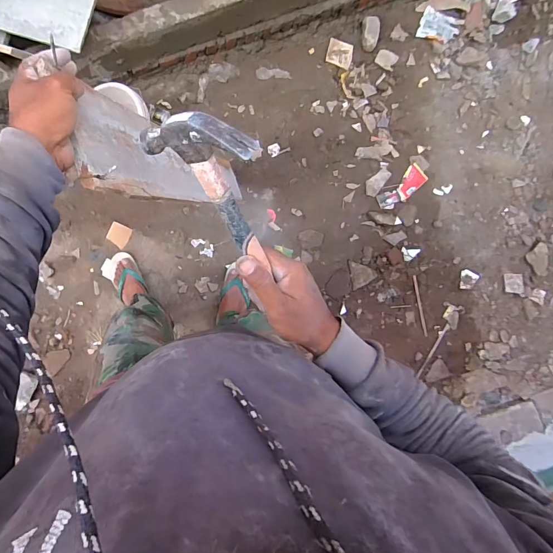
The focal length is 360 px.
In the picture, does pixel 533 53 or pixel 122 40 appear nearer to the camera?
pixel 122 40

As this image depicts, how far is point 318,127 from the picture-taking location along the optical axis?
1421mm

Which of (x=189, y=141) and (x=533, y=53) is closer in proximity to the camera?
(x=189, y=141)

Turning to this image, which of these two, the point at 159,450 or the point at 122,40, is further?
the point at 122,40

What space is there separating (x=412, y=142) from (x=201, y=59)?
2.909 ft

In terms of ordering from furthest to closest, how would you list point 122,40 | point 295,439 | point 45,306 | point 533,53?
point 533,53 > point 45,306 > point 122,40 > point 295,439

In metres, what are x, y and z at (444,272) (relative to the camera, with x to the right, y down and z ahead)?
(0.662, -0.027, 1.583)

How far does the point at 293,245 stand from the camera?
1.47 metres

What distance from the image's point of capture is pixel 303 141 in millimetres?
1421

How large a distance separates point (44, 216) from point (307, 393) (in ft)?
1.01

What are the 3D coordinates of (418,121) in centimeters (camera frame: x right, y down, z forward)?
(55.2, -62.3, 149.2)

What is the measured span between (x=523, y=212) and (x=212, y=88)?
135.3 cm

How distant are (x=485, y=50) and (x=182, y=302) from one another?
1551 mm

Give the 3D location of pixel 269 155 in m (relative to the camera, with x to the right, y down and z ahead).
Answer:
(-0.035, -0.482, 1.402)

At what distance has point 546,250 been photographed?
164.4 centimetres

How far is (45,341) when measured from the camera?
130.8 centimetres

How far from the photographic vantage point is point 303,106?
4.584 ft

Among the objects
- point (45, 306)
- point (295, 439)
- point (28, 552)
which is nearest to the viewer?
point (28, 552)

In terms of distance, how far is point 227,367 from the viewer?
13.56 inches

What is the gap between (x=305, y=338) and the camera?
413 millimetres

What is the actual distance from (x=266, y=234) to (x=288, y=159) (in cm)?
30.8

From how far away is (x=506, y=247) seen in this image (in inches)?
63.85

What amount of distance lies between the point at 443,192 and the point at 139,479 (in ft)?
5.19
